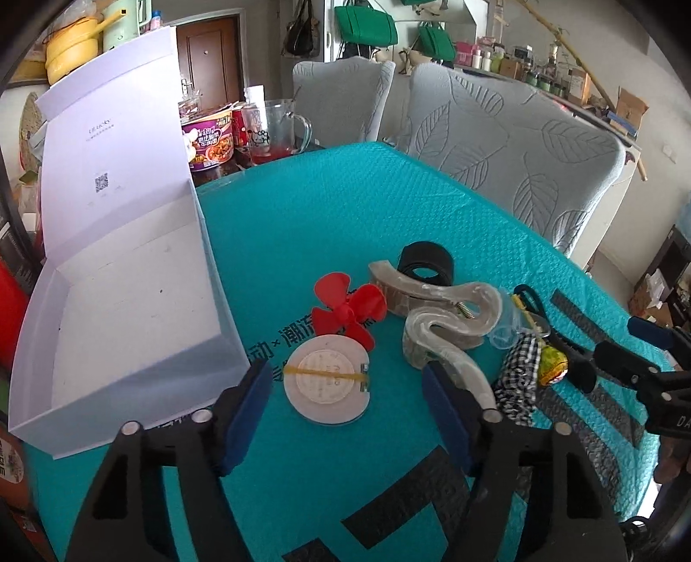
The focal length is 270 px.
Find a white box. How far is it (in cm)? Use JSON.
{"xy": [128, 328], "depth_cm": 17.0}
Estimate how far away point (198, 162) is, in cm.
38.9
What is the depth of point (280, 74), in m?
2.09
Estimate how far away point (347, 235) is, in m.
0.25
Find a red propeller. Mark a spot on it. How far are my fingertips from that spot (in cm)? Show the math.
Where the fingertips would meet: at (343, 361), depth ≈ 13.1 cm
Red propeller: at (349, 311), depth ≈ 16.0 cm
Ahead = object depth − fingertip depth = 16.0 − 13.1 = 2.9 cm
Right of the fingertips ≈ 0.3 cm
Down from the fingertips ≈ -2.4 cm
Straight-line distance = √(ahead² + right² + down²) = √(2.9² + 0.3² + (-2.4)²) = 3.8 cm
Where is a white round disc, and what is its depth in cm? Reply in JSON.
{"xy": [322, 400], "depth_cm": 13.7}
